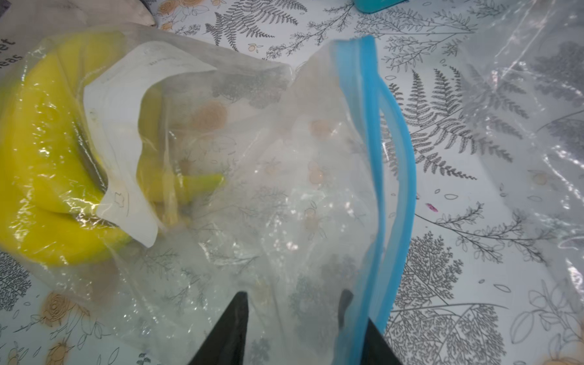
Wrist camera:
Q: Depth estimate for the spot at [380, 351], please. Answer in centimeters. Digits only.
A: 6.5
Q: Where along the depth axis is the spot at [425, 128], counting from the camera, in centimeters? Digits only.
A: 18.0
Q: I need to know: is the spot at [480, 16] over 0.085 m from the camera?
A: Yes
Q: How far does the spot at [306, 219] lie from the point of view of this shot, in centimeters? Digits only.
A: 17.7
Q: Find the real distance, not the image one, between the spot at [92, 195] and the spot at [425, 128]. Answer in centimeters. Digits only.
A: 25.1
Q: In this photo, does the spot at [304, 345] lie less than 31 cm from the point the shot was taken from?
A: Yes
